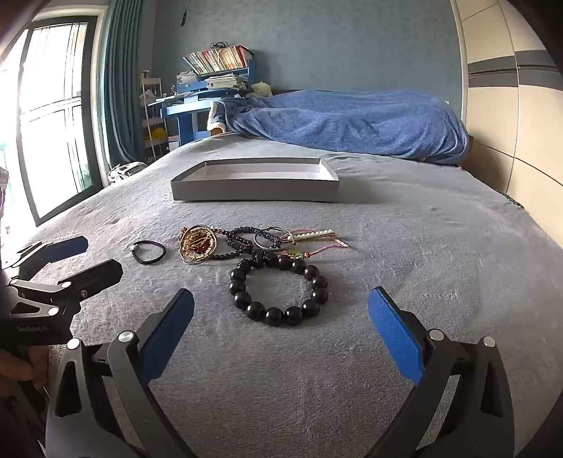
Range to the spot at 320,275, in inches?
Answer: It's 7.9 inches away.
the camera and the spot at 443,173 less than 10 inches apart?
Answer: nope
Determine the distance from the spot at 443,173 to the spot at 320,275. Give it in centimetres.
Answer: About 78.1 centimetres.
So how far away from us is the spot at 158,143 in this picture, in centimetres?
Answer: It's about 191.7 centimetres away.
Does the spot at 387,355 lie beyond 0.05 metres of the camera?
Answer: yep
